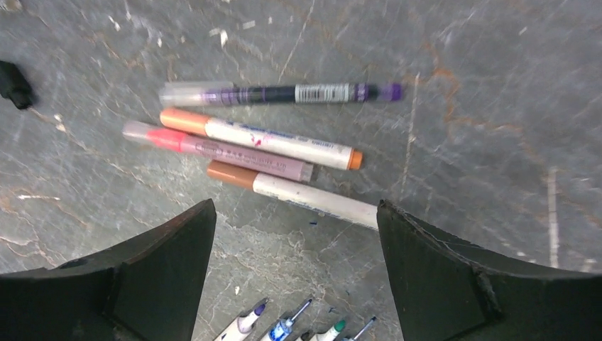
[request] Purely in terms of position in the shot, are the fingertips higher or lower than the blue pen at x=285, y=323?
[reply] higher
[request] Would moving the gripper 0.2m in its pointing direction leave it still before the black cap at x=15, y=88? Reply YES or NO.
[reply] NO
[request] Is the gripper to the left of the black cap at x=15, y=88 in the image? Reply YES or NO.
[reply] NO
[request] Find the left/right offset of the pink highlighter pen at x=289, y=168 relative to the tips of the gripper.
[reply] left 0.004m
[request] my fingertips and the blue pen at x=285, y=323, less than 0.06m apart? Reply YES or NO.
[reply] NO
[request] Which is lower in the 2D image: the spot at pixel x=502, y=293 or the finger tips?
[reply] the spot at pixel x=502, y=293
